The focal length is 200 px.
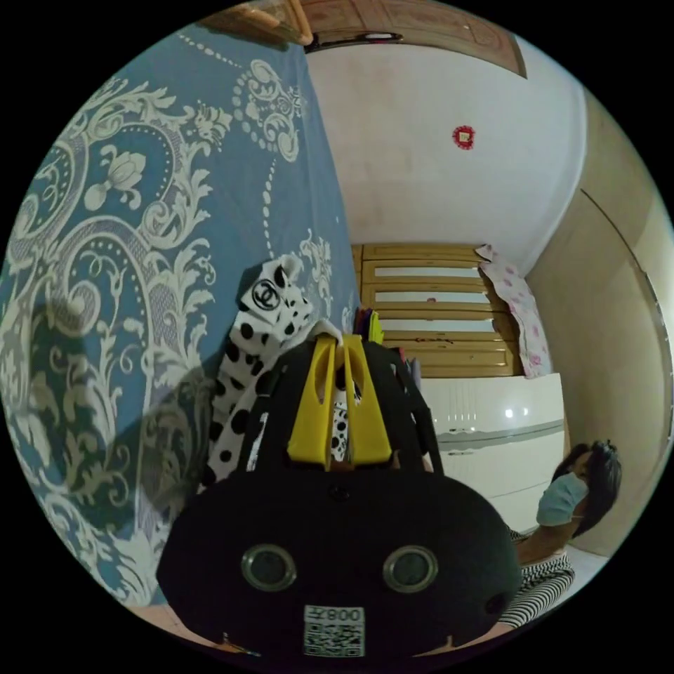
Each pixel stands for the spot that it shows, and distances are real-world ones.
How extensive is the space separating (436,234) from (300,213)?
260.2cm

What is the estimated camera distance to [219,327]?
180 millimetres

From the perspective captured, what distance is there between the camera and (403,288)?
7.275 feet

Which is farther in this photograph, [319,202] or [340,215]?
[340,215]

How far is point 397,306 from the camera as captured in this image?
2140 mm

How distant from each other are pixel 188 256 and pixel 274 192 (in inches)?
7.72

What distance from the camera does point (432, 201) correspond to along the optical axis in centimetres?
177.8

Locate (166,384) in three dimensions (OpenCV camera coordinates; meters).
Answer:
(-0.137, 0.032, 0.117)

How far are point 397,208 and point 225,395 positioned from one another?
257.6 cm

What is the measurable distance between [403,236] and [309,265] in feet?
8.230

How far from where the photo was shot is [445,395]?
1.582 meters

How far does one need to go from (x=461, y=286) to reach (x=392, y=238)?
1121 millimetres

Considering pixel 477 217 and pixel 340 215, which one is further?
pixel 477 217

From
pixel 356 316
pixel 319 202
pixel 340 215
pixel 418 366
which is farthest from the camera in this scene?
pixel 418 366

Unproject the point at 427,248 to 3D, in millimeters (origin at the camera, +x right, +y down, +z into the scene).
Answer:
(1175, -1268, 2333)

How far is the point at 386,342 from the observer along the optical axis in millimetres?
1957

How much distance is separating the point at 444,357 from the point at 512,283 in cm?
141.4

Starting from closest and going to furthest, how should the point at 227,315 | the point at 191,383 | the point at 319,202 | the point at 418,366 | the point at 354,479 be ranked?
1. the point at 354,479
2. the point at 191,383
3. the point at 227,315
4. the point at 319,202
5. the point at 418,366

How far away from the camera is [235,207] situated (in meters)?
0.177

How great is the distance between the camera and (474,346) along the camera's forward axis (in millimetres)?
1749

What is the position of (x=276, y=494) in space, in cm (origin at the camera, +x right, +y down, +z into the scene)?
(-1.8, 4.4, 4.5)

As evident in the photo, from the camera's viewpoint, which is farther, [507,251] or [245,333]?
[507,251]

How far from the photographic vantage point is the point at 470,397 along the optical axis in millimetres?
1513
